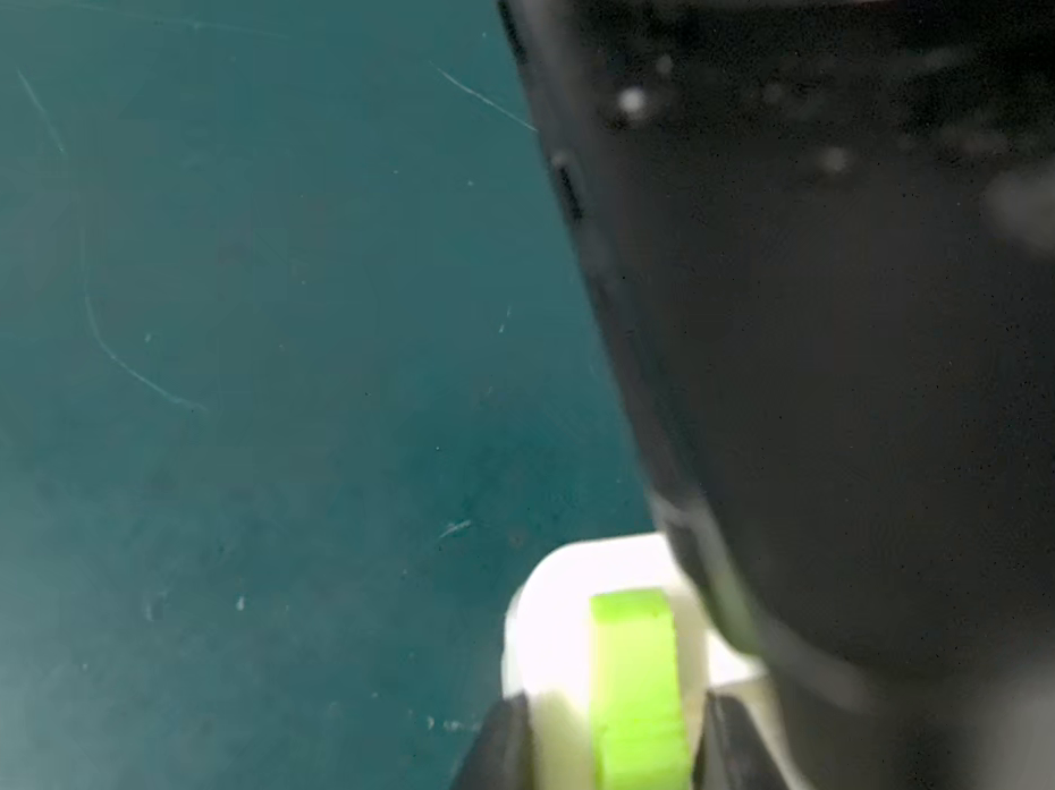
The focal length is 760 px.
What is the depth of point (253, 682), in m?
0.163
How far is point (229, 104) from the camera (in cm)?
22.4
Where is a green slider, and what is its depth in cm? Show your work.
Location: (630, 697)
Edge pixels: (589, 704), (681, 695)
Apparent span = sqrt((681 - 589)**2 + (704 - 695)**2) = 92 px
True span ~ 1.2 cm
Distance = focal length * true span / apparent span = 760 * 1.2 / 92 = 9.9 cm
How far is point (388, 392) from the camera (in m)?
0.197
